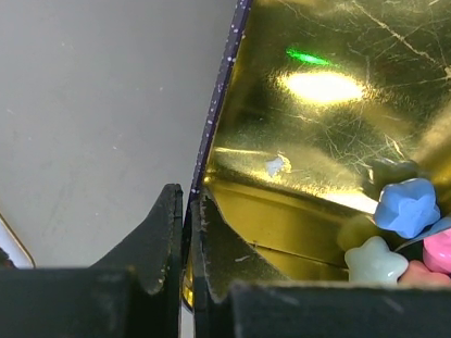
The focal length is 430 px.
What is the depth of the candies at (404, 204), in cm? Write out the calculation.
Real size ≈ 2.6 cm
Edges: (398, 182), (413, 238)
Size in the image = √((413 − 398)² + (238 − 182)²) = 58 px
Depth = focal length × real size / size in the image = 430 × 2.6 / 58 = 19.3 cm
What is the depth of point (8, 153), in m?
0.320
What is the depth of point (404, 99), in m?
0.190
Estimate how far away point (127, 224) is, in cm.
29.0
